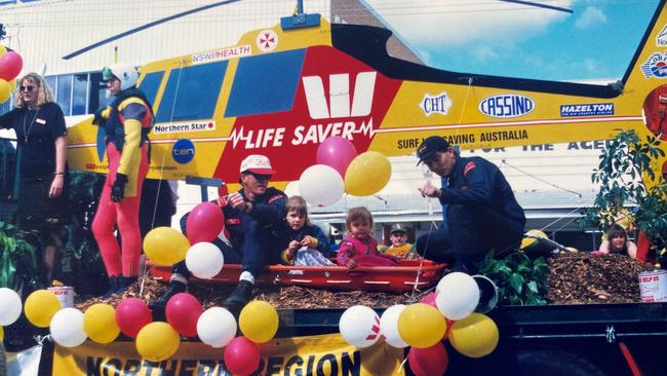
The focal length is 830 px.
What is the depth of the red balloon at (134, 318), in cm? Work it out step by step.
Edge pixels: (133, 297), (133, 338)
True span ≈ 26.0 cm
Apparent span = 338 - 297 = 41 px
Depth = focal length · true span / apparent span = 830 · 26.0 / 41 = 526.3 cm
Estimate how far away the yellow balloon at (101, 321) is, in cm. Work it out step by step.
Edge pixels: (101, 303), (101, 344)
True span ≈ 26.2 cm
Apparent span = 344 - 303 = 41 px
Depth = focal length · true span / apparent span = 830 · 26.2 / 41 = 530.4 cm
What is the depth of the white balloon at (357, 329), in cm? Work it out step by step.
Edge pixels: (359, 305), (359, 348)
True span ≈ 24.8 cm
Apparent span = 348 - 305 = 43 px
Depth = focal length · true span / apparent span = 830 · 24.8 / 43 = 478.7 cm
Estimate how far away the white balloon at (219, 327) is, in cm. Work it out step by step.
Edge pixels: (216, 306), (216, 348)
True span ≈ 25.3 cm
Apparent span = 348 - 306 = 42 px
Depth = focal length · true span / apparent span = 830 · 25.3 / 42 = 500.0 cm
